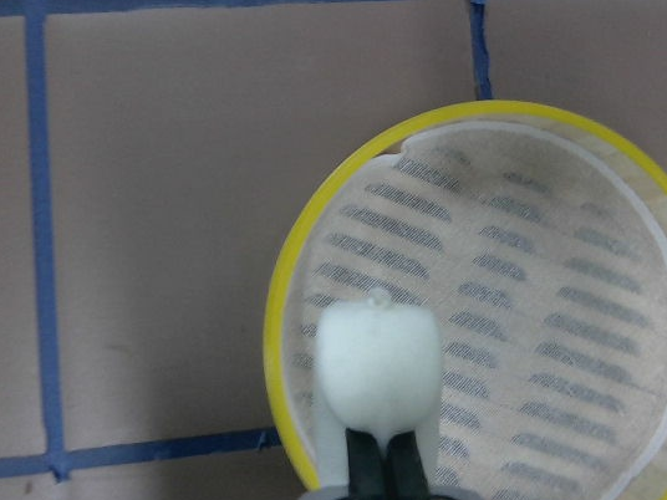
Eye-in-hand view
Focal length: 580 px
The camera is separated from the spot at (11, 27) by 11.5 inches.
The z-distance from the camera to the spot at (100, 249) is 11.6 inches.
The Euclidean distance from the spot at (360, 16) to the spot at (147, 223) measures 6.2 inches.
